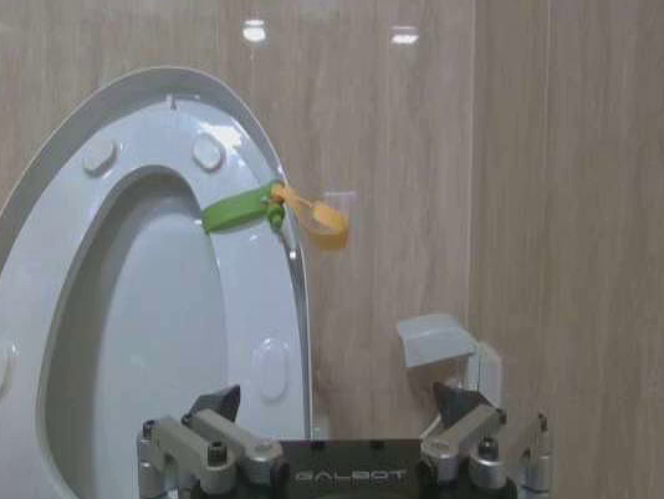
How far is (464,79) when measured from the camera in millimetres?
771

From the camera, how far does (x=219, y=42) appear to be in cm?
75.4

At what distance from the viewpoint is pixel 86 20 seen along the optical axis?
0.747 metres

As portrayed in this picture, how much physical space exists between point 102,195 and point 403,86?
0.538m

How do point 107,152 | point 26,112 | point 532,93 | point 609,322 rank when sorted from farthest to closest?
point 26,112, point 532,93, point 107,152, point 609,322

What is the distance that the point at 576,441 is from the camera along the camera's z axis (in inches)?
17.77

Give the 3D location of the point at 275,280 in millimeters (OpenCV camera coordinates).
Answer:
(-62, 25, 435)

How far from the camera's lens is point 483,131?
728mm

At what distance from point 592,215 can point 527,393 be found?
216 mm

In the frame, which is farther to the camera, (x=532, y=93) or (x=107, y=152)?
(x=532, y=93)

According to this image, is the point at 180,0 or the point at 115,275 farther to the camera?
the point at 180,0

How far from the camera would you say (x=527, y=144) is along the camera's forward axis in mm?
576

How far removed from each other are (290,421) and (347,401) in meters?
0.395

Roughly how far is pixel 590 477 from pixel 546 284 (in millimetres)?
178

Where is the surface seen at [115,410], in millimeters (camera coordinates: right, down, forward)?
(-265, 146, 473)

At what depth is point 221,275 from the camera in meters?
0.435

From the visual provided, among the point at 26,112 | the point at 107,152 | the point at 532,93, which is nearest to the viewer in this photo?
the point at 107,152

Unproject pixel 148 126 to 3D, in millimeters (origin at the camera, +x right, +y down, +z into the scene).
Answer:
(-222, -111, 483)

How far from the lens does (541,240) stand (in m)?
0.534

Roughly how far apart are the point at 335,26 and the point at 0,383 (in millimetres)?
651

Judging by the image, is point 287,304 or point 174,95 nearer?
point 287,304

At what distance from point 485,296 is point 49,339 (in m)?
0.642

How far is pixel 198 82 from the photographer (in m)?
0.508
